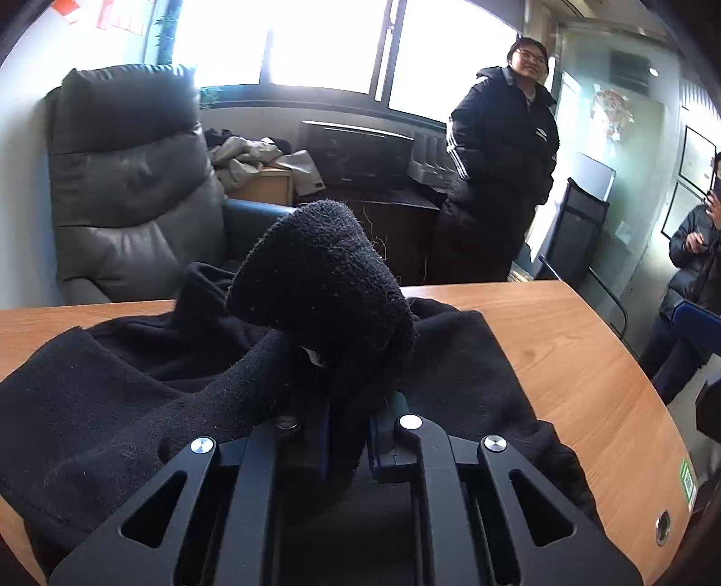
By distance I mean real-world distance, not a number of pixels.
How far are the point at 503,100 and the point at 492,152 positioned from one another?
25.4 cm

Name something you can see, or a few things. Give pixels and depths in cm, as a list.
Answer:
- black coat (496, 171): 93.7 cm

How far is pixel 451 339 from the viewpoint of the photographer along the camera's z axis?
285mm

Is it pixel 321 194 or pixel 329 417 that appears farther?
pixel 321 194

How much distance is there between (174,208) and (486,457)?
912 mm

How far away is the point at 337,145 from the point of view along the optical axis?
43.08 inches

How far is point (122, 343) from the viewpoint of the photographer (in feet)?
0.65

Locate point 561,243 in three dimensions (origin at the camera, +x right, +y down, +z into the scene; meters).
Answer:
(0.971, -0.242, 0.987)

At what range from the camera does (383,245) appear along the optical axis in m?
1.33

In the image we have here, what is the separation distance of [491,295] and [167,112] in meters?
0.93

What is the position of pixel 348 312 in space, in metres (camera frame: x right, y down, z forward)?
(0.000, 0.004, 0.073)

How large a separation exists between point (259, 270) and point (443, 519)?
0.07 meters

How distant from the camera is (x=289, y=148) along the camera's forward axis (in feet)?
3.53

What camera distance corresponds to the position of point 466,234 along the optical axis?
3.784ft

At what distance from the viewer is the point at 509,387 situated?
0.22 metres

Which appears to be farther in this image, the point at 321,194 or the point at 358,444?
the point at 321,194

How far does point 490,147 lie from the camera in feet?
2.99

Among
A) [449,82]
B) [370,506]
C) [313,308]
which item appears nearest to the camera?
[313,308]
